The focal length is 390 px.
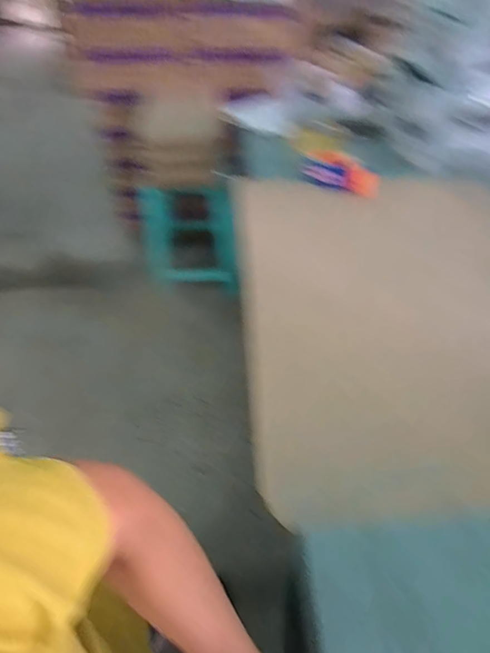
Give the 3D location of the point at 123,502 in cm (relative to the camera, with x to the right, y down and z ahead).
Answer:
(-8.5, 12.3, 27.5)

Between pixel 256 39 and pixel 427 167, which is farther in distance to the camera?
pixel 256 39

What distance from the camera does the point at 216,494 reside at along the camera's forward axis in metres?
1.33

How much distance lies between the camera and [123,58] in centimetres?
165.7

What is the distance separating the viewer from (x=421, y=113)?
1.04 metres

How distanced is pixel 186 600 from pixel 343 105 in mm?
1436

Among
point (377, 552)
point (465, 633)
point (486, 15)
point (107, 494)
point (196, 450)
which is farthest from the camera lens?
point (196, 450)

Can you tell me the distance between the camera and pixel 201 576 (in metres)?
0.29

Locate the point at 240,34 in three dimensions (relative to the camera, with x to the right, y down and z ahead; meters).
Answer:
(-0.018, -1.249, 1.678)

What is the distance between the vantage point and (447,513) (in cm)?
49.1

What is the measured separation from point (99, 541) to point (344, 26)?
8.074 feet

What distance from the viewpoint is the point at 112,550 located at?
263mm

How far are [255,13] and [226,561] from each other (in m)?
2.05

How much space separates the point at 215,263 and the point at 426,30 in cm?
104.9

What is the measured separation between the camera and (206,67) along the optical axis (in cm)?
154.4

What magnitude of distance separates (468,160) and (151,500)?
1.18m

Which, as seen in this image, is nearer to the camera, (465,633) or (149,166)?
(465,633)

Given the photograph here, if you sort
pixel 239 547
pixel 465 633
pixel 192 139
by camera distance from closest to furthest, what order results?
pixel 465 633 → pixel 239 547 → pixel 192 139

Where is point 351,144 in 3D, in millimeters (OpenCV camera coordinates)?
(327, -560, 1212)

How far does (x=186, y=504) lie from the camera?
4.446 feet

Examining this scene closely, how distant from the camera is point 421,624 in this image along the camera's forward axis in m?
0.43

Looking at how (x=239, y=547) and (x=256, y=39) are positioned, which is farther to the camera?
(x=256, y=39)

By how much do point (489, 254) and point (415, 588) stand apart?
2.128 ft
